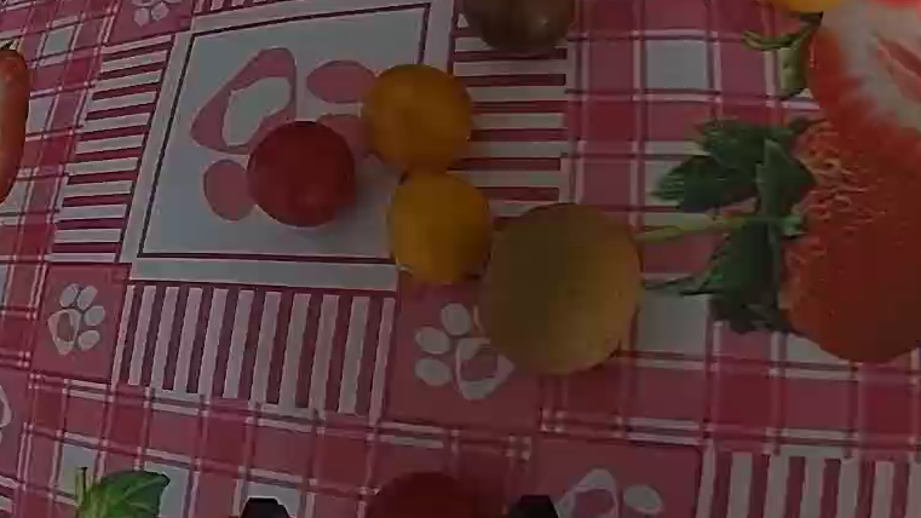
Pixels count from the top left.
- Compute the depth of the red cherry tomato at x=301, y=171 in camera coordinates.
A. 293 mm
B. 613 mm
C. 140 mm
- C
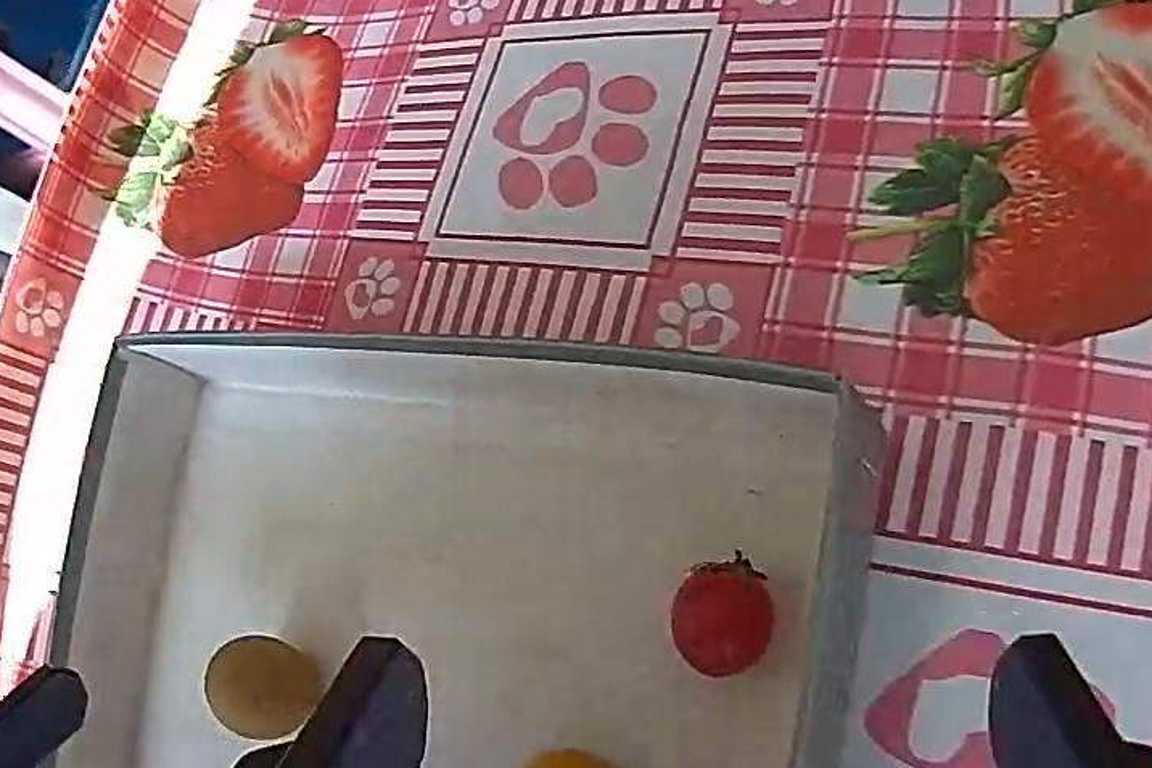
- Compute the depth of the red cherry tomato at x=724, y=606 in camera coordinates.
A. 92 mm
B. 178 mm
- B
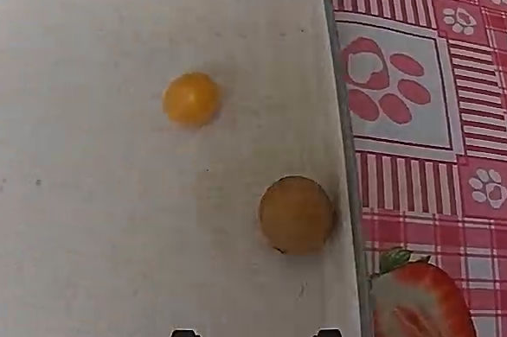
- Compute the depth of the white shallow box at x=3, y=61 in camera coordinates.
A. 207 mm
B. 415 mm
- A
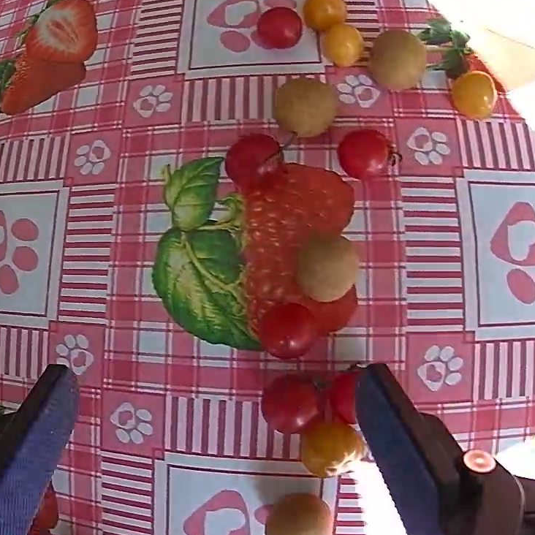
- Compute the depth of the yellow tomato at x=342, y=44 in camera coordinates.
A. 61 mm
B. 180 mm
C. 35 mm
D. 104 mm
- B
